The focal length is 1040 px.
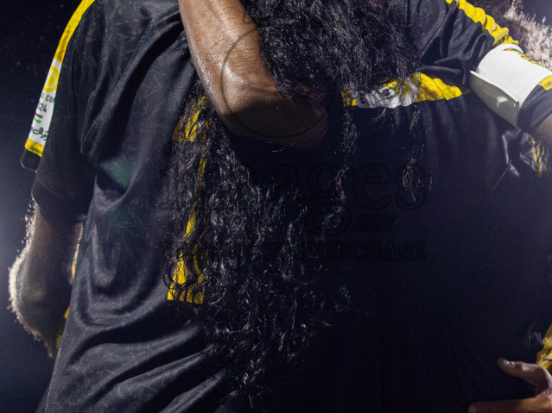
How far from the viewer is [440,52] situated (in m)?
1.62

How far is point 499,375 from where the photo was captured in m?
1.63

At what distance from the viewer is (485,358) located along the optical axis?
1.63 meters

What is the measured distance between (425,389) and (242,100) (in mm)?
555

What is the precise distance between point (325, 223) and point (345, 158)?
10 centimetres

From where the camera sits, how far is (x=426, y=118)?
1.58 meters

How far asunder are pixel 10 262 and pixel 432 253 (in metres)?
1.18

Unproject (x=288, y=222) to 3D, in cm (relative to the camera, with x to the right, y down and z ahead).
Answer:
(2, 2, 152)

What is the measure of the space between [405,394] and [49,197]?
0.65m

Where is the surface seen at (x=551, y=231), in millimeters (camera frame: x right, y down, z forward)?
(434, 39, 1646)

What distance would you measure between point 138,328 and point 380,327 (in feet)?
1.22

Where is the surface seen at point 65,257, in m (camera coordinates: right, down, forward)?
(-0.37, 0.09, 1.84)

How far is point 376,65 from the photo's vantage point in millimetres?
1557

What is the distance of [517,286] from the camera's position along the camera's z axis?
1653 mm

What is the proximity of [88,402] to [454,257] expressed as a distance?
587 millimetres

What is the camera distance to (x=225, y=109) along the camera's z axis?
1.40 m

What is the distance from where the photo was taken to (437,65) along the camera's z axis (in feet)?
5.28

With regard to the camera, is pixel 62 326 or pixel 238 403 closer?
pixel 238 403

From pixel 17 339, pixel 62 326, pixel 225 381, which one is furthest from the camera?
pixel 17 339

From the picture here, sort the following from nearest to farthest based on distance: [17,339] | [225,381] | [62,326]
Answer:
[225,381] < [62,326] < [17,339]

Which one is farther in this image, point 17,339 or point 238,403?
point 17,339

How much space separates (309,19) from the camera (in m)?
1.54

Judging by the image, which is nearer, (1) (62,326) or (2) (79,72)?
(2) (79,72)
